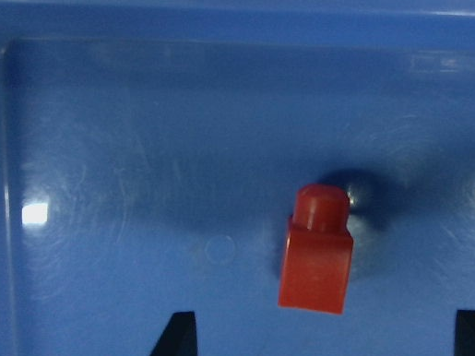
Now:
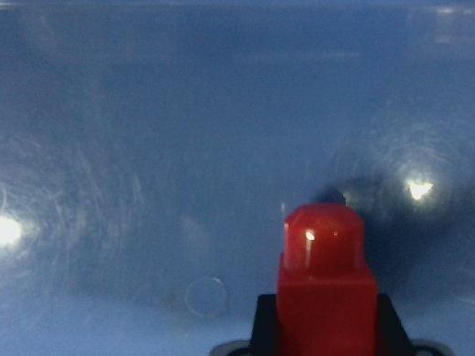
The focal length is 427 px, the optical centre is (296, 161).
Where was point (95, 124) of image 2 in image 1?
[149, 123]
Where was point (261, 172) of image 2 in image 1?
[264, 162]
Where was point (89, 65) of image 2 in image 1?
[147, 81]
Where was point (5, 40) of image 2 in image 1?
[91, 62]
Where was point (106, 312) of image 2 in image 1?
[149, 256]
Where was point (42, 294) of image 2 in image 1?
[106, 240]
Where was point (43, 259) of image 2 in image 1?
[108, 216]
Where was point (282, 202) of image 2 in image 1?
[278, 184]
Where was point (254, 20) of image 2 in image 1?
[263, 55]
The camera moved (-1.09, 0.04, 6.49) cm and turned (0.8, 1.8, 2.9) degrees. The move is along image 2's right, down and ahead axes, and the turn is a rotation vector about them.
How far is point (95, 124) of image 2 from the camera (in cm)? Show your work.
In image 1: (149, 123)
Lens distortion: small
Without the rotation = (149, 123) rotated by (-0.8, -1.8, -2.9) degrees = (132, 136)
Parallax in x = 132 − 95 = 37 px
Pixels from centre = 132 − 296 = -164 px
Depth = (focal length × move right − pixels from centre × move ahead) / parallax = (427 × (-1.09) − (-164) × 6.49) / 37 = (-465.43 − (-1064.36)) / 37 = 598.93 / 37 = 16.2 cm
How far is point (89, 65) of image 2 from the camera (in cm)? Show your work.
In image 1: (147, 81)
Lens distortion: small
Without the rotation = (147, 81) rotated by (-0.8, -1.8, -2.9) degrees = (128, 94)
Parallax in x = 128 − 89 = 39 px
Pixels from centre = 128 − 296 = -168 px
Depth = (focal length × move right − pixels from centre × move ahead) / parallax = (427 × (-1.09) − (-168) × 6.49) / 39 = (-465.43 − (-1090.32)) / 39 = 624.89 / 39 = 16.0 cm
